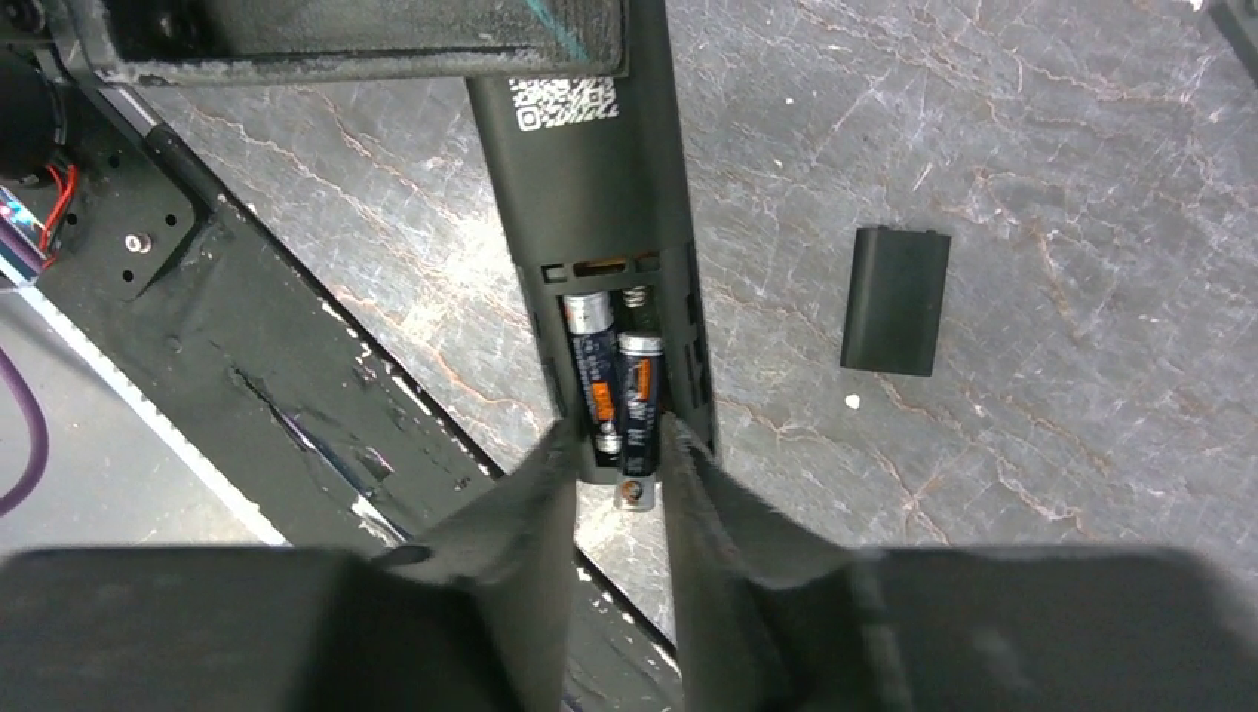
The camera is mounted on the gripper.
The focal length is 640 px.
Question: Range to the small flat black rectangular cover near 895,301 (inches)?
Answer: Maybe 11.0 inches.

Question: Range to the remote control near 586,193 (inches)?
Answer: Maybe 4.9 inches.

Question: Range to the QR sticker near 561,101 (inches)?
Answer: Maybe 4.6 inches.

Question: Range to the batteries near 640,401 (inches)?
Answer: Maybe 5.8 inches.

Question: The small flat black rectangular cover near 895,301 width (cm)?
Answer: Around 3.9 centimeters across.

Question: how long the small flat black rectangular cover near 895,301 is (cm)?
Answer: Maybe 6.1 centimeters.

